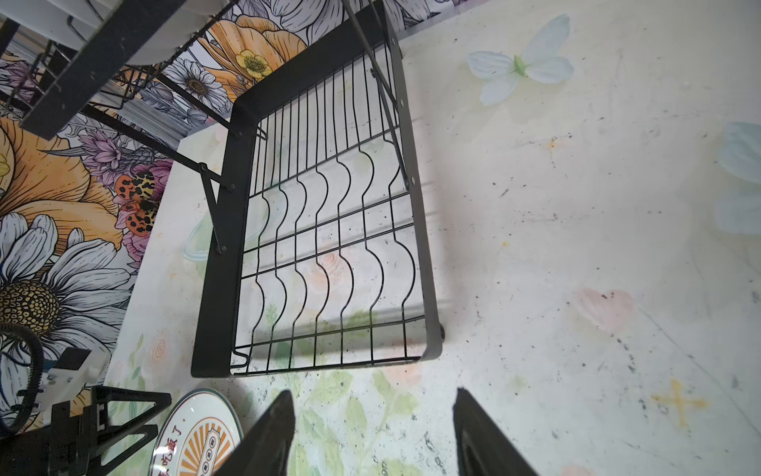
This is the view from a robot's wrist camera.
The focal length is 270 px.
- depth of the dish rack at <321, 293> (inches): 13.0
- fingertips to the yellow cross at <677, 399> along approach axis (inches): 2.1
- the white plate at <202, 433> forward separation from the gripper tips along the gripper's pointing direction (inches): 6.6
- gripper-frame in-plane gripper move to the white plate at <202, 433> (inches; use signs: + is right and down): -9.3, 11.6
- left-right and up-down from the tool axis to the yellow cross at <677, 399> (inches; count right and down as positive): 8.2, 2.9
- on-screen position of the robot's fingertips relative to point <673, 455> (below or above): above
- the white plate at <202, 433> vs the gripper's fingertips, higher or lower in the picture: lower
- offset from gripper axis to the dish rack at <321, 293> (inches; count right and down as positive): -2.4, 4.1
